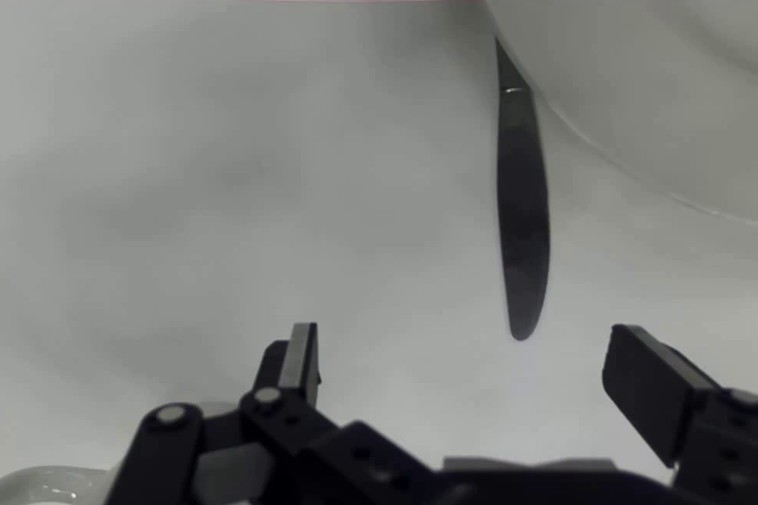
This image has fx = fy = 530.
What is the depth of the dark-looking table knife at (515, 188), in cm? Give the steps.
Real size ≈ 1.7 cm
Opposite edges: (497, 189), (547, 187)
Apparent size = sqrt((547 - 497)^2 + (189 - 187)^2) = 50 px
Distance = focal length * real size / apparent size = 530 * 1.7 / 50 = 18.0 cm
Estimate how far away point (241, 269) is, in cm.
20.0
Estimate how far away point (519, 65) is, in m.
0.147
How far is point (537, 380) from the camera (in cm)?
20.7
